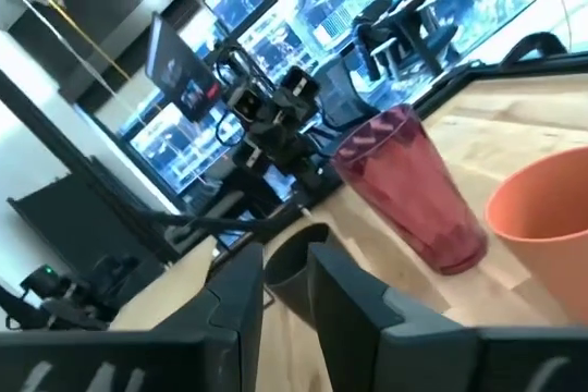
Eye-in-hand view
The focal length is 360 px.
Q1. Is the pointing axis of your fingers within 5.1 centimetres of the black cup at pixel [295, 259]?
A1. no

Q2. How far must the arm move sideways so the gripper is aligned with the orange cup at pixel [552, 222] in centimetres? Tell me briefly.
A2. 18.5 centimetres to the right, roughly.

Q3. how far in front of the tool tip is the black cup at pixel [295, 259], along the approach
I need it in centimetres. Tell me briefly.
A3. Close to 19.8 centimetres.

